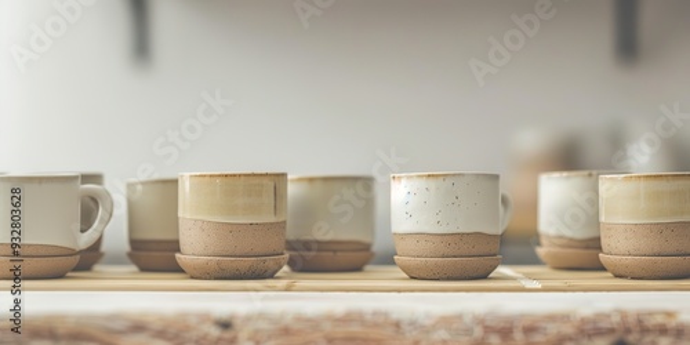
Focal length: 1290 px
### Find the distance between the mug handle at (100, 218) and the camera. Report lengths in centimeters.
Along the camera's viewing axis, the mug handle at (100, 218) is 104.6 centimeters out.

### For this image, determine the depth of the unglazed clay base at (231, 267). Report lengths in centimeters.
The unglazed clay base at (231, 267) is at a depth of 99.8 centimeters.

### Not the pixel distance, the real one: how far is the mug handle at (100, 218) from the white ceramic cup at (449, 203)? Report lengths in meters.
Taking depth into account, the mug handle at (100, 218) and the white ceramic cup at (449, 203) are 0.284 meters apart.

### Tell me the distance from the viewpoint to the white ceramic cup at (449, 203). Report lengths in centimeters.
The range from the camera to the white ceramic cup at (449, 203) is 99.5 centimeters.

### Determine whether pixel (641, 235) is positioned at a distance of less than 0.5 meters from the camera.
No.

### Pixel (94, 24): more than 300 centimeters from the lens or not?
No.

